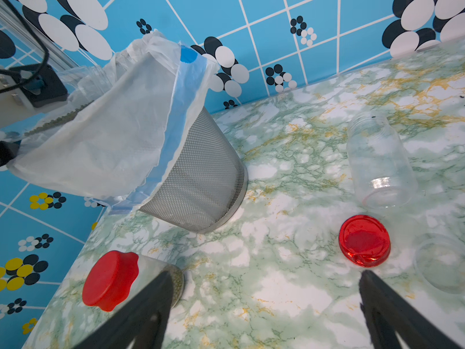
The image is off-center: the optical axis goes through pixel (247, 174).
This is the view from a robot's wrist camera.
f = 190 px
Question: Could you estimate how far the red lid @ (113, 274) is from the gripper's fingertips in each direction? Please give signed x, y, z in centimeters, where the axes are x forward, y right, z down.
Answer: (16.4, -19.8, 7.8)

Question: Locate the jar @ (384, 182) relative to the gripper fingertips. Express the answer as x, y, z in centimeters on the camera axes x forward, y right, z down.
Answer: (16.0, 16.1, -3.6)

